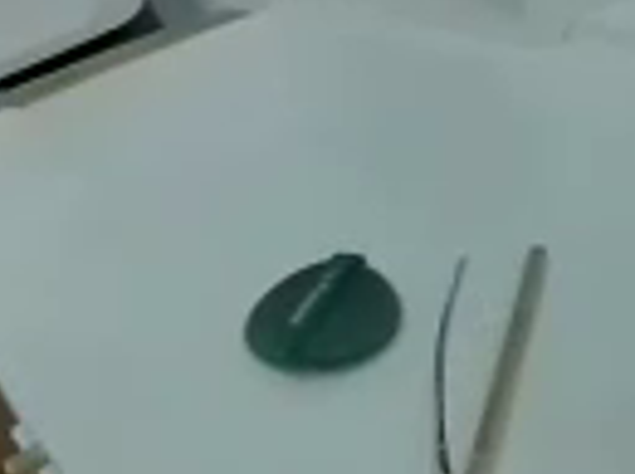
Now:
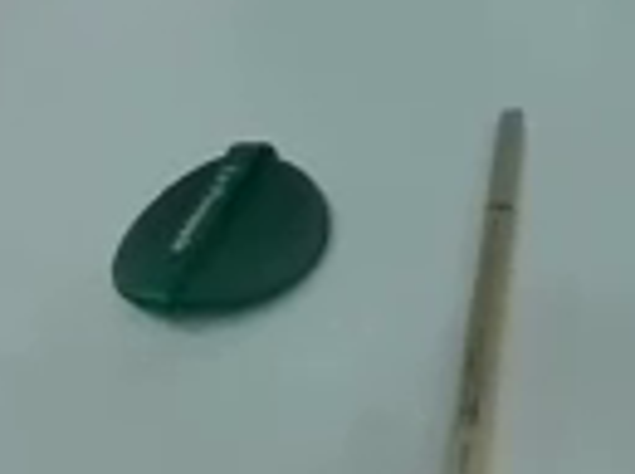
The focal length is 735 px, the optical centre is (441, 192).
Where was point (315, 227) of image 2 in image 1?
[393, 319]
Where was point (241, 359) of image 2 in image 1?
[332, 404]
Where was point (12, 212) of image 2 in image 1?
[161, 284]
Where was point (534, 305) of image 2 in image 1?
[537, 386]
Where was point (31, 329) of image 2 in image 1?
[179, 371]
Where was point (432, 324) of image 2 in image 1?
[465, 393]
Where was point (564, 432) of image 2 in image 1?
[544, 469]
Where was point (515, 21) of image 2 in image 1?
[554, 174]
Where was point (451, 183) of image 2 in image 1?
[491, 297]
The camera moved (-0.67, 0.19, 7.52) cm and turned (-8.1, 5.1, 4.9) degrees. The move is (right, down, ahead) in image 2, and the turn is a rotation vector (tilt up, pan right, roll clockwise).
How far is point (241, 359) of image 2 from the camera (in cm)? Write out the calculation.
Same point in image 1: (332, 404)
Lens distortion: small
Corrected for the turn = (332, 404) rotated by (8.1, -5.1, -4.9) degrees = (283, 309)
Shift in y = 309 - 359 = -50 px
Pixels from centre = 309 - 192 = 117 px
Depth = (focal length · move down - pixels from centre · move ahead) / shift = (735 · 0.19 - 117 · 7.52) / (-50) = (139.65 - 879.84) / (-50) = -740.19 / (-50) = 14.8 cm
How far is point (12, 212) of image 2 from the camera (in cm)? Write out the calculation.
Same point in image 1: (161, 284)
Lens distortion: too large to triangulate
Estimated depth ≈ 20.9 cm
